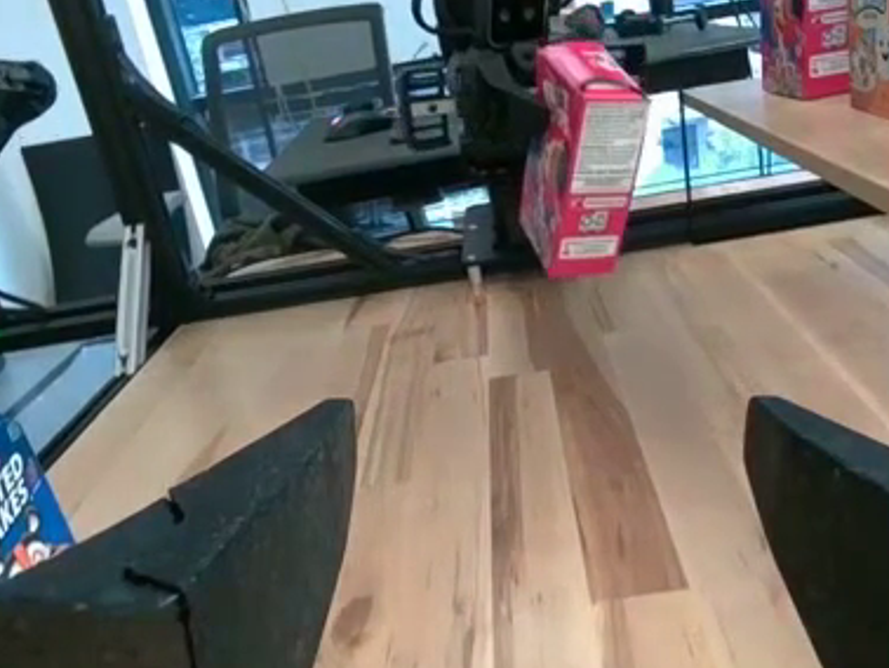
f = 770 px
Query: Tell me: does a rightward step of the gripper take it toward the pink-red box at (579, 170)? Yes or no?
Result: Yes
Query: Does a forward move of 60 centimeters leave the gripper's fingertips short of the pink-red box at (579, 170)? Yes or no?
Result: No
